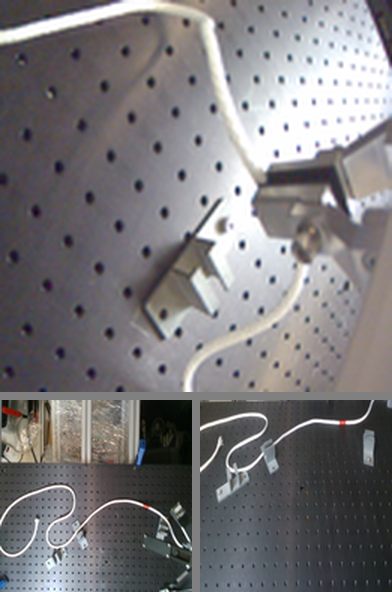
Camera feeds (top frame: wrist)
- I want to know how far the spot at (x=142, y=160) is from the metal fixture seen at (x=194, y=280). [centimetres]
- Straight line: 6.9 cm.
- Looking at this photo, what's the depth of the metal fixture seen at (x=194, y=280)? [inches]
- Estimated at 8.2 in.
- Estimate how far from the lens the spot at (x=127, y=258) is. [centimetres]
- It's about 21.0 cm away.
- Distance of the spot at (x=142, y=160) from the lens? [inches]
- It's roughly 8.5 in from the lens.
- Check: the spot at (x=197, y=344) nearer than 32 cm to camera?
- yep
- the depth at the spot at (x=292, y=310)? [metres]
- Approximately 0.315 m.
